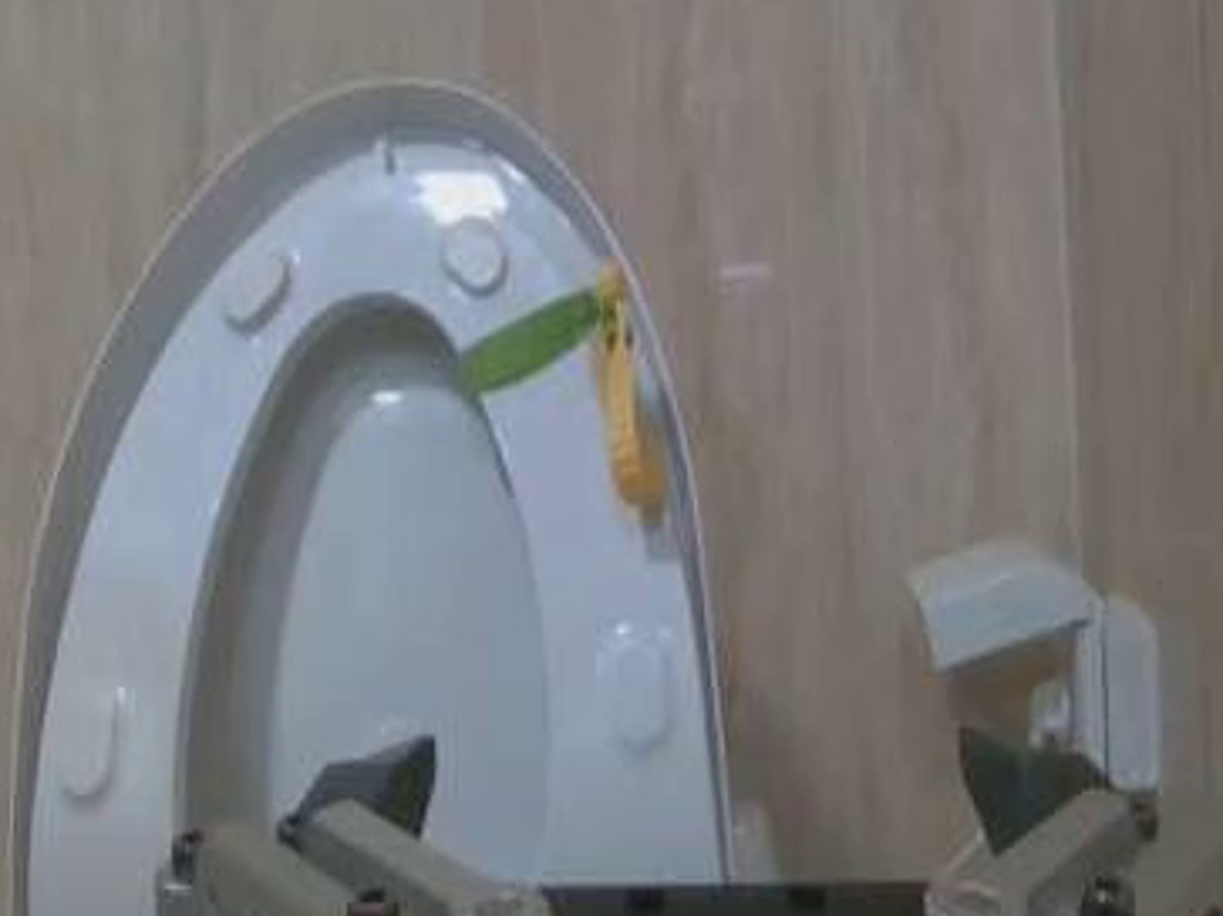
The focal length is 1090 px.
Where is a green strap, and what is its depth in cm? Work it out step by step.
Position in the image: (534, 341)
Opposite edges: (467, 376), (596, 311)
Span in the image = √((596 − 467)² + (376 − 311)²) = 144 px
Physical span ≈ 7.8 cm
Depth = focal length × physical span / span in the image = 1090 × 7.8 / 144 = 59.0 cm
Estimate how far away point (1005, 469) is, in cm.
88.6
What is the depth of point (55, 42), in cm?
92.9
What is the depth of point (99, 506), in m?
0.628
